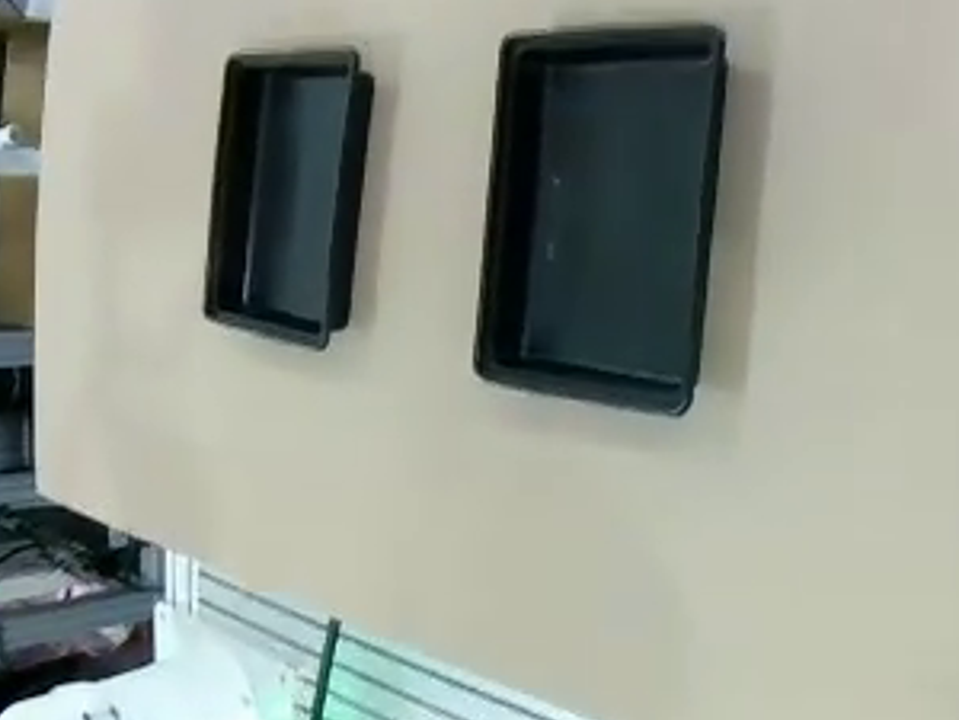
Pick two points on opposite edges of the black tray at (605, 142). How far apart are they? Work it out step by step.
True size ≈ 19.1 cm
Edges: (585, 397), (616, 30)
Size in pixels = √((616 − 585)² + (397 − 30)²) = 368 px
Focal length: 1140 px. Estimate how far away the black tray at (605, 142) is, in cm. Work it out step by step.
Distance from the camera = focal length × true size ÷ size in pixels = 1140 × 19.1 ÷ 368 = 59.2 cm
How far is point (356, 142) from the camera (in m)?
0.69
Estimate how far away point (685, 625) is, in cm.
59.6
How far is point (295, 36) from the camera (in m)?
0.74
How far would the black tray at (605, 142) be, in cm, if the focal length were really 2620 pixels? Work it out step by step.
Distance from the camera = focal length × true size ÷ size in pixels = 2620 × 19.1 ÷ 368 = 136.0 cm
